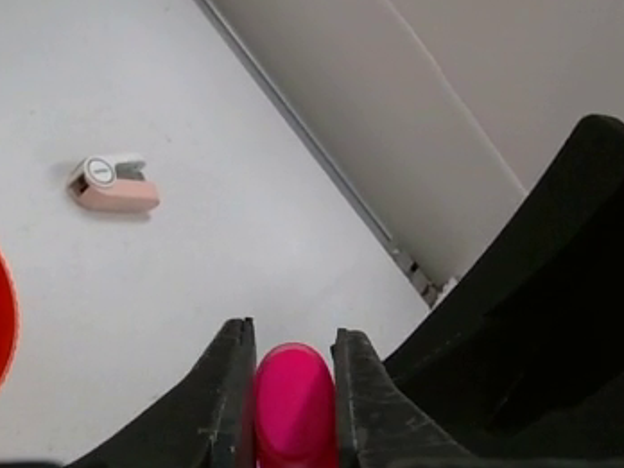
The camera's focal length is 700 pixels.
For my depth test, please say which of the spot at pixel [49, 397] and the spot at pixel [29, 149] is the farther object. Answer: the spot at pixel [29, 149]
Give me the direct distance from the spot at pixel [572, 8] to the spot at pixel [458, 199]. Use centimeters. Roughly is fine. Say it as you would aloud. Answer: twenty-four centimetres
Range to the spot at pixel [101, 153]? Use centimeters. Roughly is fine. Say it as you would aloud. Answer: fifty-six centimetres
